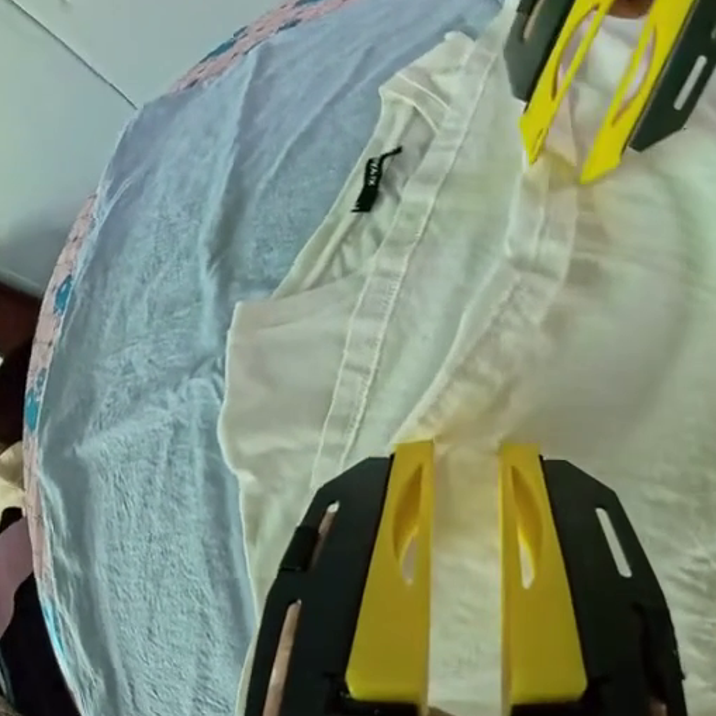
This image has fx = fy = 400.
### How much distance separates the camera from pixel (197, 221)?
I'd say 470 mm.

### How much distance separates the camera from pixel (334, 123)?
I'd say 427 mm.

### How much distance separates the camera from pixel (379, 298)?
I'd say 293 mm.

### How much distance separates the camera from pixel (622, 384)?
I'd say 197 mm.

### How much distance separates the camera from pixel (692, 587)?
I'd say 137 mm.

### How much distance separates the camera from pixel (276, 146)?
I'd say 456 mm.

